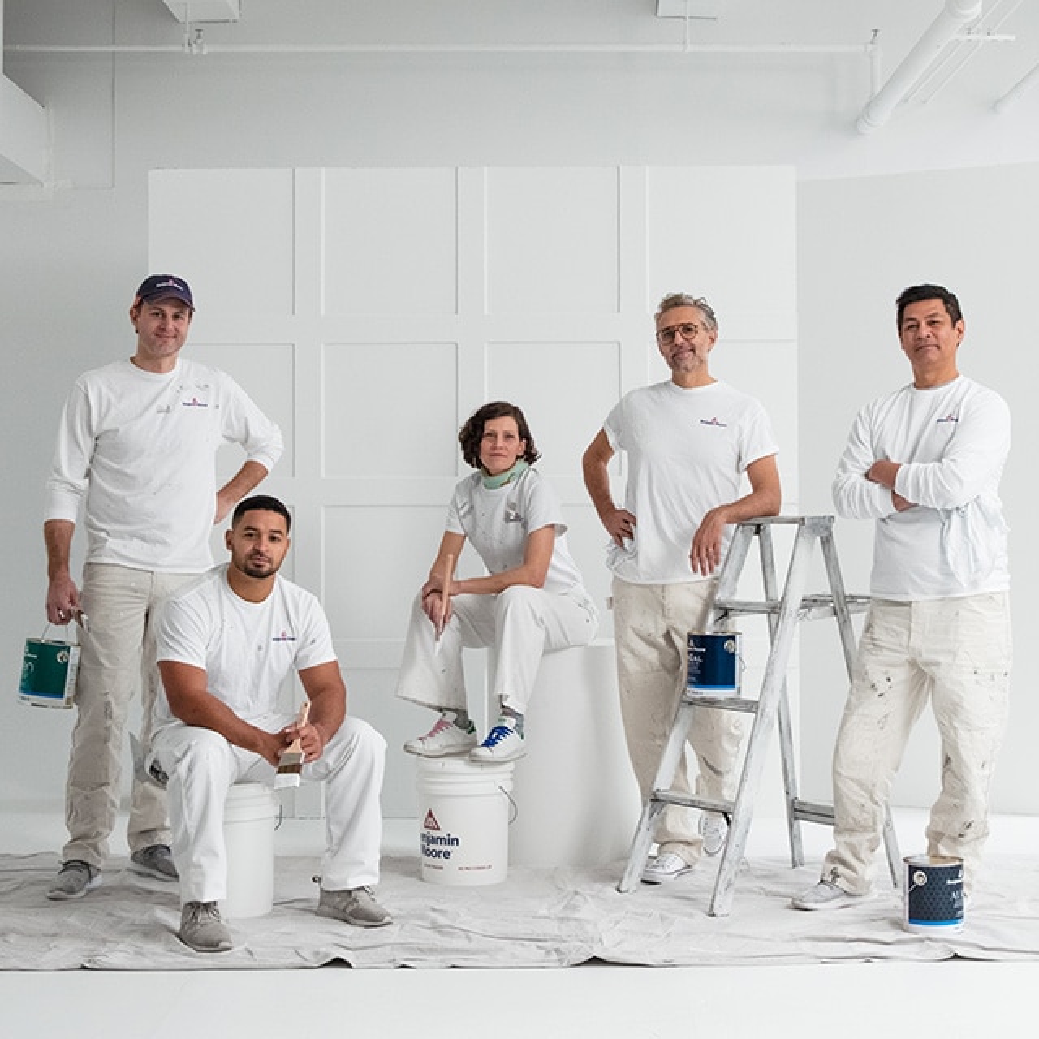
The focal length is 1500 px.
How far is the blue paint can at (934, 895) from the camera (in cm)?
363.1
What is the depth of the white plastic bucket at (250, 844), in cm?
387.9
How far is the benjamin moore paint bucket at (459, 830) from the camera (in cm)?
441.0
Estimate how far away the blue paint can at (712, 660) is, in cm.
414.8
